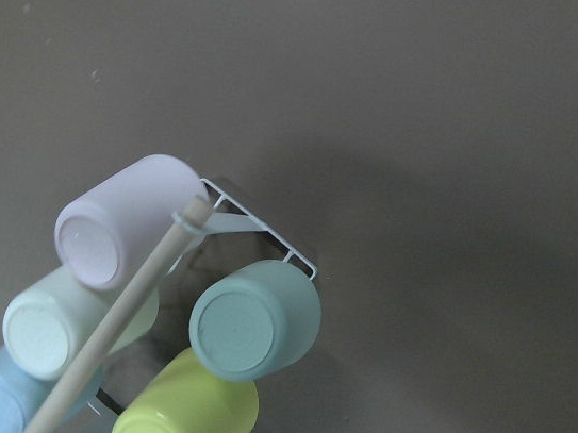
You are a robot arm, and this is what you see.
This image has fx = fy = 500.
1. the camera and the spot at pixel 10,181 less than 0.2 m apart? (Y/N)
N
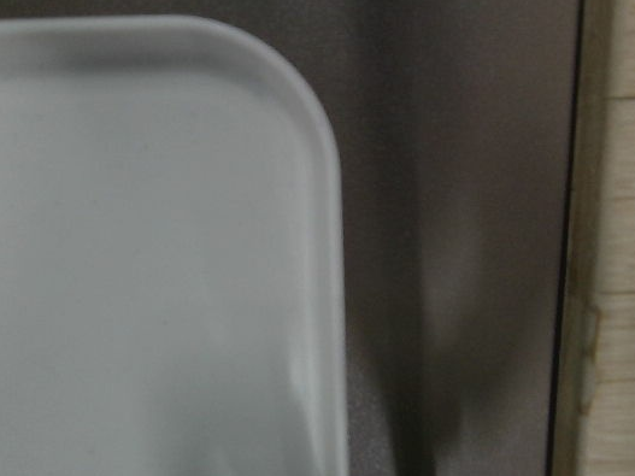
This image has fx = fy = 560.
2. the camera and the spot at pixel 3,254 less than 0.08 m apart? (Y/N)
N
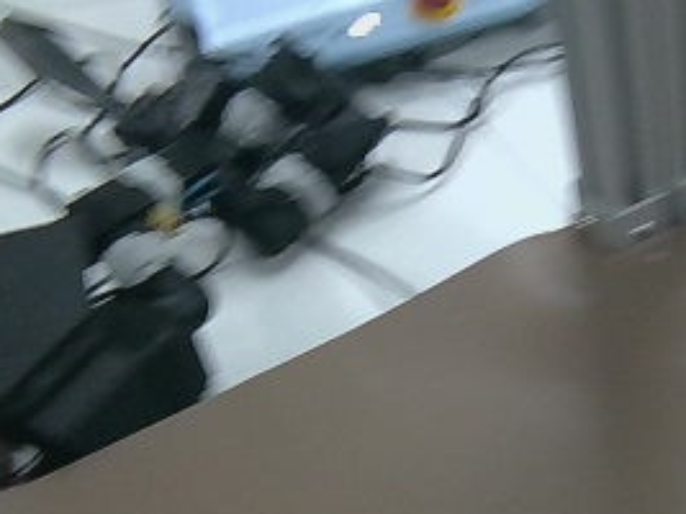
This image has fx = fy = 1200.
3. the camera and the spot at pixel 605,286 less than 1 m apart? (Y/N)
Y
